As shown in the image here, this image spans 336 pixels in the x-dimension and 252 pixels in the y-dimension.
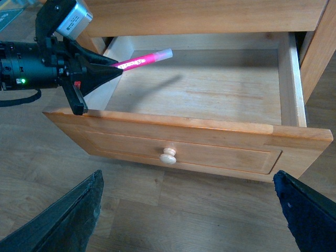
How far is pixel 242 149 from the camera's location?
26.1 cm

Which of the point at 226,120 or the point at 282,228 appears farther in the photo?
the point at 282,228

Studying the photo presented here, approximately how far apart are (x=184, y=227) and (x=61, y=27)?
52.6cm

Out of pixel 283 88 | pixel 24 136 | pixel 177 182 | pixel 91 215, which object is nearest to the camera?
pixel 91 215

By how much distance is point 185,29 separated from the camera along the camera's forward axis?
13.27 inches

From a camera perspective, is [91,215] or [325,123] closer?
[91,215]

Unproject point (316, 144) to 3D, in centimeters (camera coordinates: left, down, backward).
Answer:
(-15.6, 1.7, -21.8)

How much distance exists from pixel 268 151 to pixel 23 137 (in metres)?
0.955

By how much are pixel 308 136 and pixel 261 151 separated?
56mm

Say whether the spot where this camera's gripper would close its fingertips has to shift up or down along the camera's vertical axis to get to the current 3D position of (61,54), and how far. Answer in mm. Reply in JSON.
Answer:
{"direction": "up", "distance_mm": 111}

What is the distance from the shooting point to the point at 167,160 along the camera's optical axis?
0.298 meters

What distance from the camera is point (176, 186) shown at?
62.6 centimetres

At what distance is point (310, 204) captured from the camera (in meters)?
0.077

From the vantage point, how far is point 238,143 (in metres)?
0.251

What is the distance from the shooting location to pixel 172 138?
28.0 centimetres

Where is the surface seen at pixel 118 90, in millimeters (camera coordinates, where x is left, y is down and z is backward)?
(110, -84, -457)

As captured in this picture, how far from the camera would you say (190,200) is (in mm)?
596

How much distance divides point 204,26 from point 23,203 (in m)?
0.780

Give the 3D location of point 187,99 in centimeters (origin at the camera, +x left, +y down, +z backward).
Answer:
(-3.7, -5.7, -40.8)

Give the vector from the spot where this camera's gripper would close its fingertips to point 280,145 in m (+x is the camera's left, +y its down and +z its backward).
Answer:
(-0.118, -0.004, -0.134)

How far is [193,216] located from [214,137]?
0.393 m

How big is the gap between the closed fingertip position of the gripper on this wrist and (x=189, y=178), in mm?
550

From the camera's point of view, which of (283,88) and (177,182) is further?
(177,182)

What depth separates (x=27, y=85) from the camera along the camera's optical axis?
0.240 m

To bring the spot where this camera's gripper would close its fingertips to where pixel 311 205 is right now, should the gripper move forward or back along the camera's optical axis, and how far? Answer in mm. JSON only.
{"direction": "back", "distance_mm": 24}

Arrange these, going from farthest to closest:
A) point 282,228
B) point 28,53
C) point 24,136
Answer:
1. point 24,136
2. point 282,228
3. point 28,53

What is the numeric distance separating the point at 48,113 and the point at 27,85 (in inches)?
2.93
